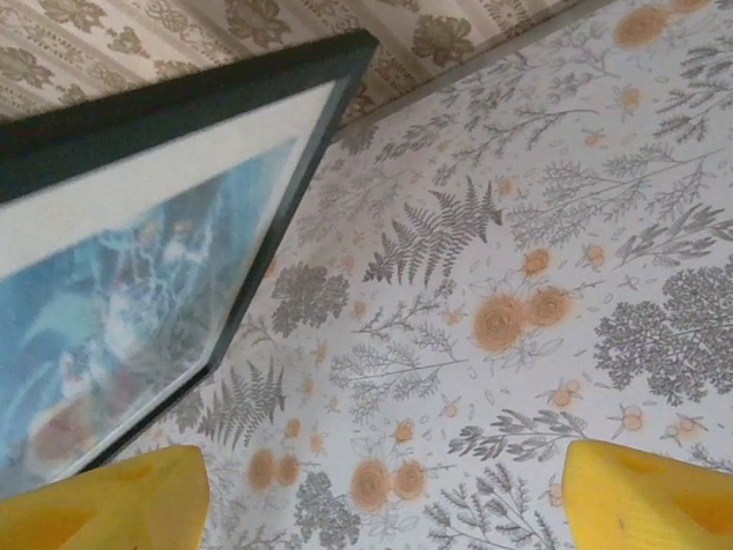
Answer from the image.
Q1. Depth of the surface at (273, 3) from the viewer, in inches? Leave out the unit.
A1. 20.6

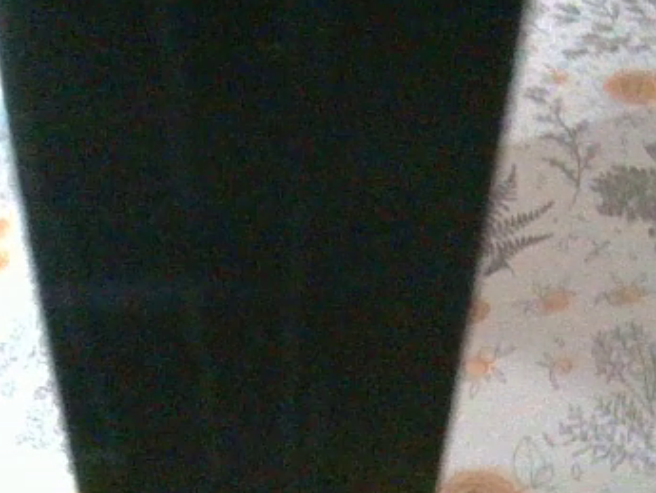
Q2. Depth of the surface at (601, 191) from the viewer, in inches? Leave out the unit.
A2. 18.4

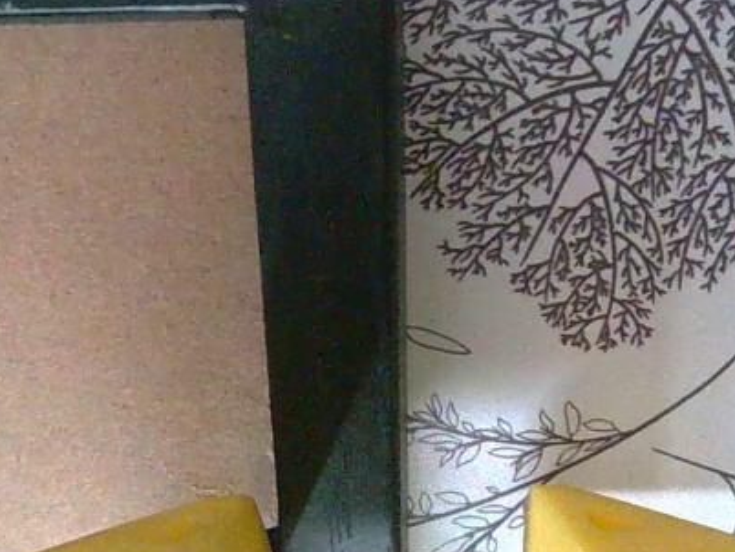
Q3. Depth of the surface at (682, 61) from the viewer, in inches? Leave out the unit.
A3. 3.2

